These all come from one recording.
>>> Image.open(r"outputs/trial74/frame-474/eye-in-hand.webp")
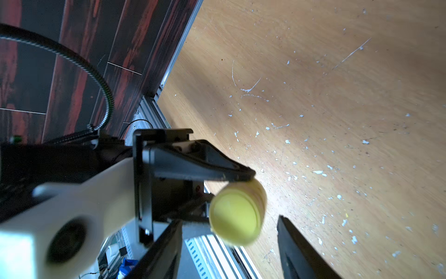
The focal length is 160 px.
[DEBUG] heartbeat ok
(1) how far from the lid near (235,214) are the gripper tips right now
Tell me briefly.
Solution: 1.0 centimeters.
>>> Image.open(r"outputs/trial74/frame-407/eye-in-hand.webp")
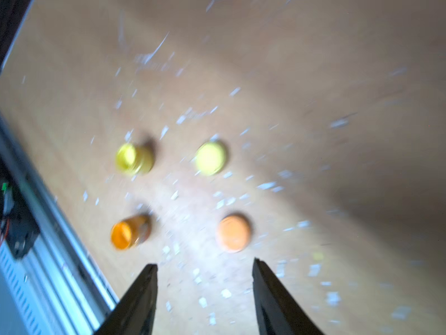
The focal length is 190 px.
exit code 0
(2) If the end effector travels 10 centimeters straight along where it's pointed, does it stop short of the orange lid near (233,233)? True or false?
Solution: false
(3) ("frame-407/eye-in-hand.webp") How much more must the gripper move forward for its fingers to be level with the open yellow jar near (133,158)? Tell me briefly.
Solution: About 13.4 centimeters, forward only.
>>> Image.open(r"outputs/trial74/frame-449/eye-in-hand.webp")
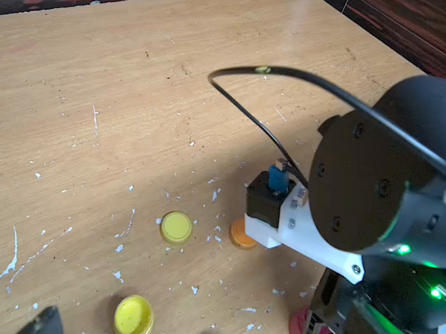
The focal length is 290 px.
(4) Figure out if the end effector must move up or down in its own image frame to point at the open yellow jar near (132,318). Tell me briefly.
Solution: Go down.
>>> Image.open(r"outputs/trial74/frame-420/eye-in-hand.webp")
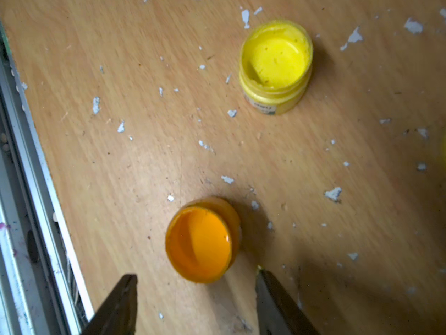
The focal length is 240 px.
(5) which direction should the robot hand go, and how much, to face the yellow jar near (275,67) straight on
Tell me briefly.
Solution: It needs 3.7 centimeters right and 7.1 centimeters up.
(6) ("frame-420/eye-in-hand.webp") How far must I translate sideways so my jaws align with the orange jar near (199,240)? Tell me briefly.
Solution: Approximately 0.4 centimeters right.
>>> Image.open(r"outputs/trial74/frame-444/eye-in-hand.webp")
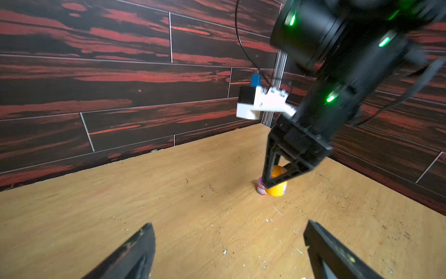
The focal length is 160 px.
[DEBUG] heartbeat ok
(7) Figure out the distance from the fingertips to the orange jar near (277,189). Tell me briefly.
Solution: I'd put it at 15.2 centimeters.
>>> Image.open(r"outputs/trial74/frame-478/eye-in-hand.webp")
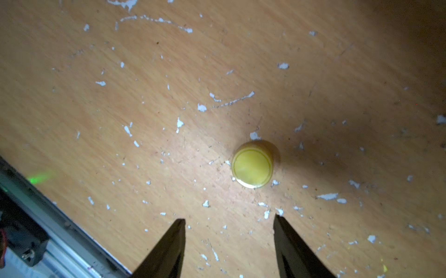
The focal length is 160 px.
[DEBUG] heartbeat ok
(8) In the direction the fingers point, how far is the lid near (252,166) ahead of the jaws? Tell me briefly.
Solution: Approx. 3.7 centimeters.
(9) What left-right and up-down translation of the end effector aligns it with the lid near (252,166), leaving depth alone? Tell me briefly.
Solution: 2.0 centimeters right and 1.5 centimeters up, then it's aligned.
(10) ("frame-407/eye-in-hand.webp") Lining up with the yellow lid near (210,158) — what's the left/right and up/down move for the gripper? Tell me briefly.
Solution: Correction is 1.0 centimeters right and 0.4 centimeters up.
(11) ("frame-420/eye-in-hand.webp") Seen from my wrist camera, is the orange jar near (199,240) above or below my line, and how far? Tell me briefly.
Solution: Target offset 0.8 centimeters up.
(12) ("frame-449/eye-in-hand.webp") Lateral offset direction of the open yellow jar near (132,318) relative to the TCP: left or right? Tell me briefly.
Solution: Left, I think.
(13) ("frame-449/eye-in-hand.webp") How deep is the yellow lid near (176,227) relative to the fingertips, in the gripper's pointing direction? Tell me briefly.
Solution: 18.5 centimeters along the approach axis.
